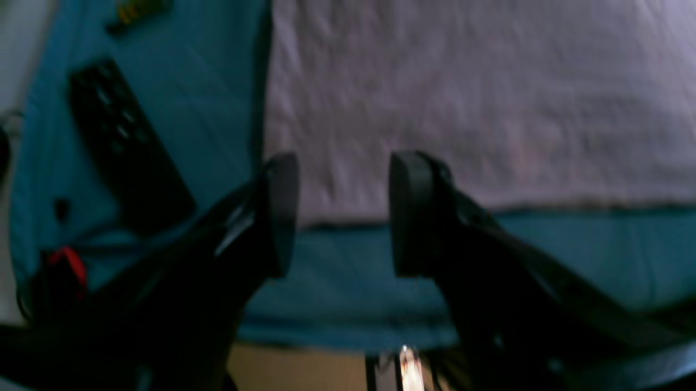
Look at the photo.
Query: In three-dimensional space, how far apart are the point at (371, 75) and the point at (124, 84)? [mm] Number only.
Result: 207
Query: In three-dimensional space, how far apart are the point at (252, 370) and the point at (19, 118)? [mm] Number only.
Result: 288
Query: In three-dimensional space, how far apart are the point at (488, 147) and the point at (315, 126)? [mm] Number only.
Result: 141
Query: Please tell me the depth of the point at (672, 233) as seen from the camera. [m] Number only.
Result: 0.222
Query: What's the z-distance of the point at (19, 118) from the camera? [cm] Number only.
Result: 24.5
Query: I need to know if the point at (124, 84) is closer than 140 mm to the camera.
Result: No
